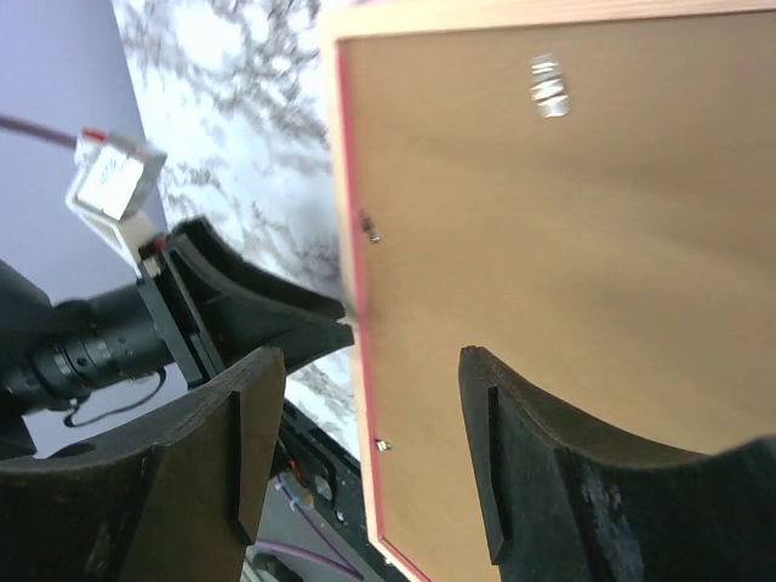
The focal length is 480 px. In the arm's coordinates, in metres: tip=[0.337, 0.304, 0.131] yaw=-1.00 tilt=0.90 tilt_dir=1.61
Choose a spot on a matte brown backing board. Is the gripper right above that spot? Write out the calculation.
Matte brown backing board: pixel (594, 245)
Going straight down, the gripper lands at: (555, 262)
Gap right in the picture: about 0.015 m
Gap up in the picture: about 0.012 m
Picture right, in the arm's axes = (cos(yaw), sin(yaw)) = (cos(-1.00), sin(-1.00)) = (0.540, -0.841)
Picture up, in the arm's axes = (-sin(yaw), cos(yaw)) = (0.841, 0.540)
Move = gap right * picture right + gap up * picture up = 0.015 * (0.540, -0.841) + 0.012 * (0.841, 0.540) = (0.018, -0.006) m
Goal = tip + move = (0.337, 0.304) + (0.018, -0.006) = (0.355, 0.298) m
Distance to move = sqrt(0.018^2 + (-0.006)^2) = 0.019 m
Lined up (within 0.02 m)? 0.019 < 0.02, so yes
